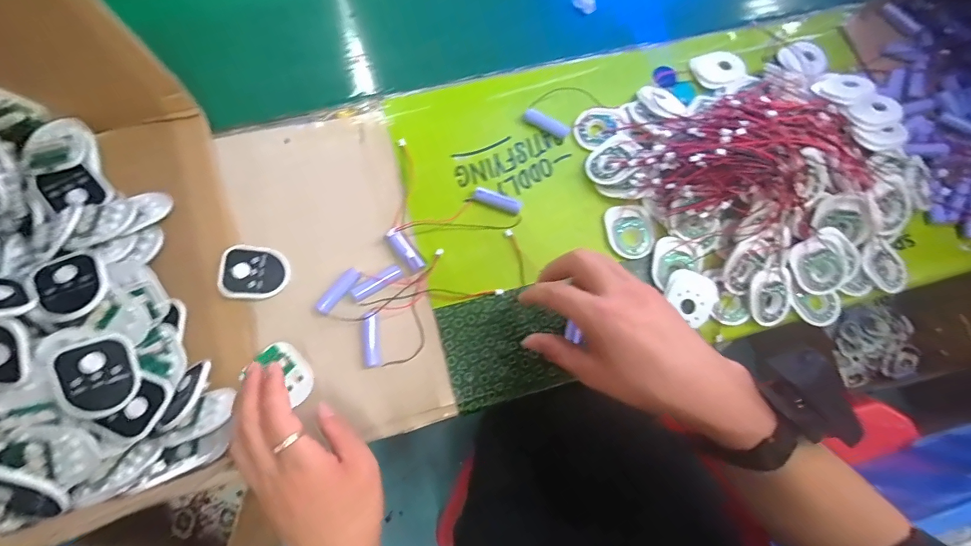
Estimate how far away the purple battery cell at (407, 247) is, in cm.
42.6
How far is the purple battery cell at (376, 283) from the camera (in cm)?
41.9
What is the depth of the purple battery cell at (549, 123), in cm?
47.3
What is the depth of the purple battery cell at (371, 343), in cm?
40.6
